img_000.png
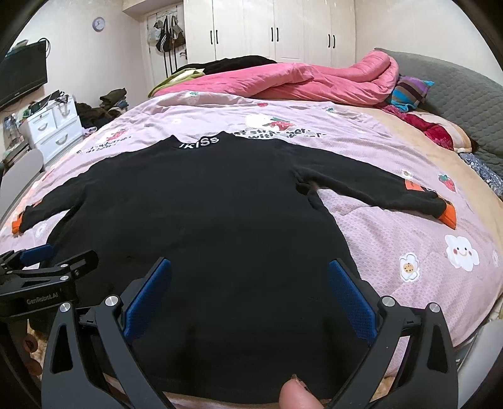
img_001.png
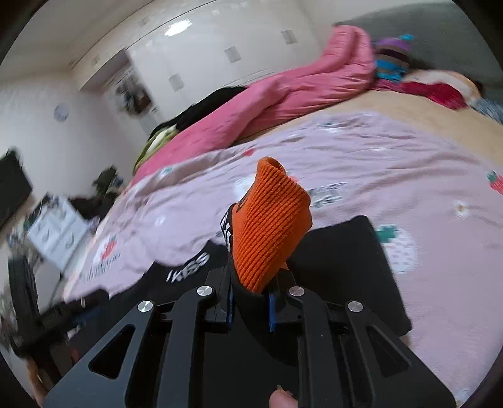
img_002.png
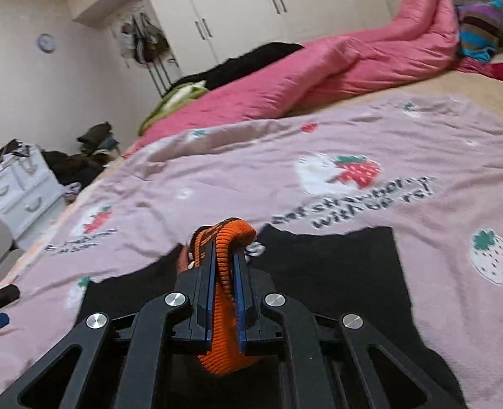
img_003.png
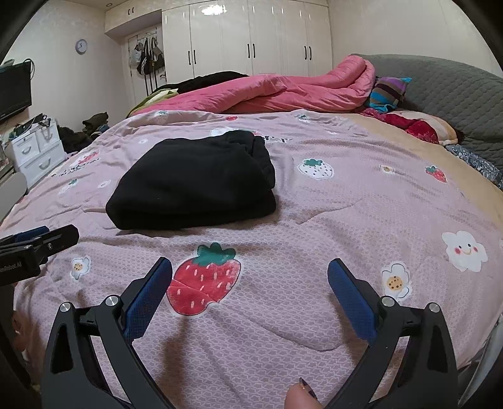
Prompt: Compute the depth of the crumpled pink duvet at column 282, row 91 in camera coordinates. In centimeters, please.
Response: That's 93 cm.

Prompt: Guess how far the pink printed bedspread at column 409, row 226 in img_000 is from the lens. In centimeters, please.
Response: About 19 cm from the camera.

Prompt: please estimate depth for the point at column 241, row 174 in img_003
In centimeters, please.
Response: Estimated at 20 cm.

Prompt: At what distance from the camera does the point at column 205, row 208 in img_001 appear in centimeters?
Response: Somewhere near 45 cm.

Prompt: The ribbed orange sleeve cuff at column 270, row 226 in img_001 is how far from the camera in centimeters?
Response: It's 8 cm away.

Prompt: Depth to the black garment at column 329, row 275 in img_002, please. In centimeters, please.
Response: Its depth is about 24 cm.

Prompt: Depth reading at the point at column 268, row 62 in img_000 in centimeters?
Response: Looks like 97 cm.

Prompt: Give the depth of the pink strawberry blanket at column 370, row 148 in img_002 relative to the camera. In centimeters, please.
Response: Close to 43 cm.

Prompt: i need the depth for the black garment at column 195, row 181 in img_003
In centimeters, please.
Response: The black garment at column 195, row 181 in img_003 sits about 20 cm away.

